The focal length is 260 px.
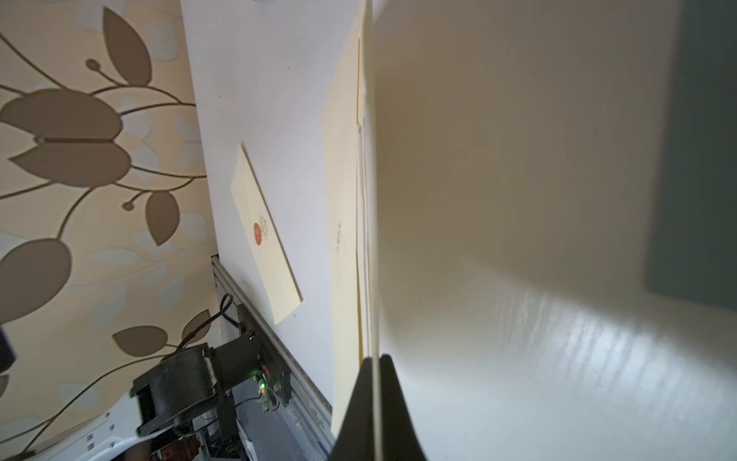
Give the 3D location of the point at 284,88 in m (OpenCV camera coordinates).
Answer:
(-0.082, -0.118, 0.236)

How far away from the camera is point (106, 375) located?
0.56 m

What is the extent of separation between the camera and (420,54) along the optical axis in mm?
134

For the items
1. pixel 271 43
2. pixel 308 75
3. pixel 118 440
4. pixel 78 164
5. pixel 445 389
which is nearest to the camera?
pixel 445 389

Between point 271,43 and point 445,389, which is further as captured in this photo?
point 271,43

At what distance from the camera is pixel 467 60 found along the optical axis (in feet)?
0.39

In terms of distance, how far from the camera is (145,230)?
1.814 feet

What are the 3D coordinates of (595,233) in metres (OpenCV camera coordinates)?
(0.083, 0.003, 0.097)

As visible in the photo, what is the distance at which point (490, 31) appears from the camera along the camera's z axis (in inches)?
4.31

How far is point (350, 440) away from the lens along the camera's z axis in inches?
2.41

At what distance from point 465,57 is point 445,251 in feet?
0.29

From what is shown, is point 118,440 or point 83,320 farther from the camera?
point 83,320

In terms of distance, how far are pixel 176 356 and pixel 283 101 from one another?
1.163 feet

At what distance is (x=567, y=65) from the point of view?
0.09m

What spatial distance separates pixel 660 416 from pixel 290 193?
27.6cm

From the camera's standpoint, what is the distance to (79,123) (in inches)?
17.76

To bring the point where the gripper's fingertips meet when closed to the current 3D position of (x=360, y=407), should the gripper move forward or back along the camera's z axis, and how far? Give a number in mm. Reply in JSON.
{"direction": "back", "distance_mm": 26}

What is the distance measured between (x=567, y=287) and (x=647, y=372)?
0.114ft

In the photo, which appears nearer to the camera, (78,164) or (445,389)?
(445,389)

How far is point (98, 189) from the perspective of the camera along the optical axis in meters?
0.49

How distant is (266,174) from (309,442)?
0.34 m

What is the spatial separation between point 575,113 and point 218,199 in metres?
0.56

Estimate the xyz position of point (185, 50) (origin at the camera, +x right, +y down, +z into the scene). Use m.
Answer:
(-0.385, -0.334, 0.524)

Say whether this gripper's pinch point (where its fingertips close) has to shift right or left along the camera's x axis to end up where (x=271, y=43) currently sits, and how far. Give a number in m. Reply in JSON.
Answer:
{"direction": "left", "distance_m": 0.096}

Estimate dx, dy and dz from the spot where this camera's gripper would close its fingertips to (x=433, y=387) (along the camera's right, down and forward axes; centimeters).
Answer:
(3.8, 5.0, 7.7)

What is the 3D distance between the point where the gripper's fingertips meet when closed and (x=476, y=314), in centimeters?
7.0

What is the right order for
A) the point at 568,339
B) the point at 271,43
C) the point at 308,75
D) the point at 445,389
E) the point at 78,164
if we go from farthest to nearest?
the point at 78,164 > the point at 271,43 > the point at 308,75 > the point at 445,389 > the point at 568,339
